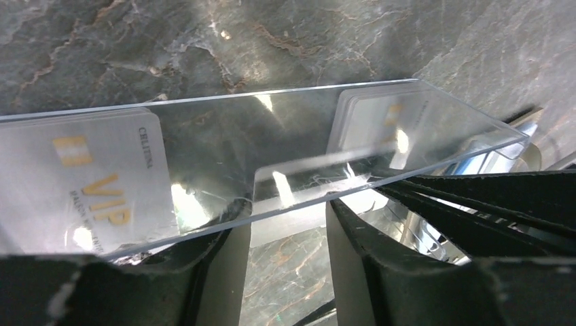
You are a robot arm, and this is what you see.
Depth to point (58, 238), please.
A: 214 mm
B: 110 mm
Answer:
B
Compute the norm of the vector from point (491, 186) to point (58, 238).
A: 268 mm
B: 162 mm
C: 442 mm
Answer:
B
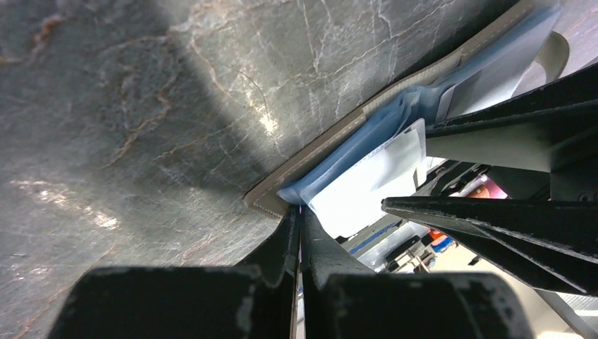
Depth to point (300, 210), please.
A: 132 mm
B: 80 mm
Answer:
A
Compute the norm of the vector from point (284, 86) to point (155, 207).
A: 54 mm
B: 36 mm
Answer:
A
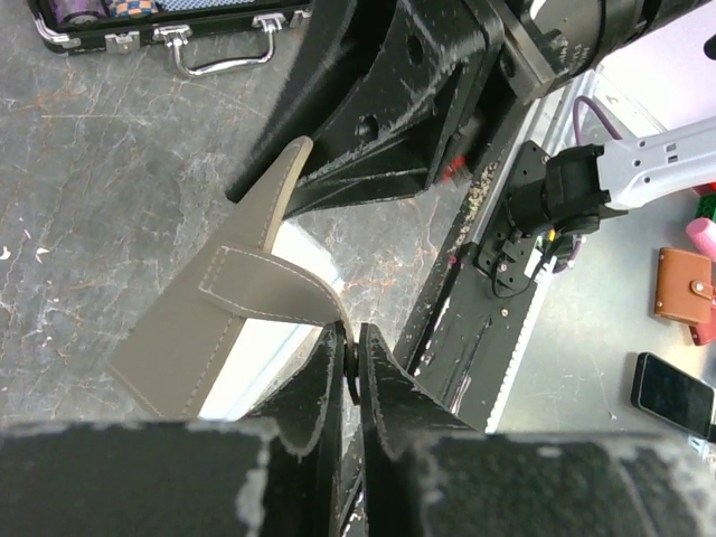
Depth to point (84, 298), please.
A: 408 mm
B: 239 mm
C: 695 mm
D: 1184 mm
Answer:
A
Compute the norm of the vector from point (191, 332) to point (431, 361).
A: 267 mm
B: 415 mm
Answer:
B
